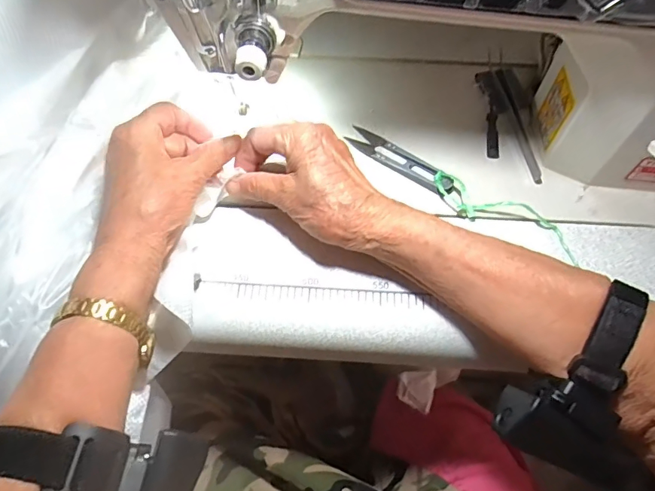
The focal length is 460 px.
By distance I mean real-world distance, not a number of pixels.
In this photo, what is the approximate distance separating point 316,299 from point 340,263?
3.3cm

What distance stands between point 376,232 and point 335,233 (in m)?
0.027

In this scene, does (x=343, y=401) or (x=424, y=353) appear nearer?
(x=424, y=353)

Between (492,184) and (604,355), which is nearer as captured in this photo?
(604,355)

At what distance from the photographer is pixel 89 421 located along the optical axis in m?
0.222

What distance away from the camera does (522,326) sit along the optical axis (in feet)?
0.892

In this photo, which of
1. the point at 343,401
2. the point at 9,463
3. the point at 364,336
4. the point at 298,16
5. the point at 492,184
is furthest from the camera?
the point at 343,401

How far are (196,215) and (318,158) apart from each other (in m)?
0.111

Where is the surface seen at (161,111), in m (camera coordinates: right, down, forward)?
(-0.113, -0.091, 0.315)

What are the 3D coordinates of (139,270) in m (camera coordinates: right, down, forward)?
(-0.109, 0.015, 0.268)

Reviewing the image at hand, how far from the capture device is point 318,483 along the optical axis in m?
0.409

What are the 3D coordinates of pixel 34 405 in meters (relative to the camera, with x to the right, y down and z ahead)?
(-0.138, 0.075, 0.216)

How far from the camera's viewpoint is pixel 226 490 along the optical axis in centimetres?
44.6

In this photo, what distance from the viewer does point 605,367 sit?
9.87 inches

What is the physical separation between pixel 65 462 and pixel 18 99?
0.244 metres

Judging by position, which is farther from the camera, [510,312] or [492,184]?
[492,184]

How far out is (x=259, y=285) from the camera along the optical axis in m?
0.330

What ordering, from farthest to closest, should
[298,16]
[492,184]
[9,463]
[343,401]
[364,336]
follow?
[343,401] → [492,184] → [364,336] → [298,16] → [9,463]

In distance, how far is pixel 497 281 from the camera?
0.278 metres

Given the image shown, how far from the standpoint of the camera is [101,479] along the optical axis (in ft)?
0.712

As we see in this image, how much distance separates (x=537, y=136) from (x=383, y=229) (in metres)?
0.178

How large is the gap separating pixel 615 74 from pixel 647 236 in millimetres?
127

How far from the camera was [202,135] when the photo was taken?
33.8 centimetres
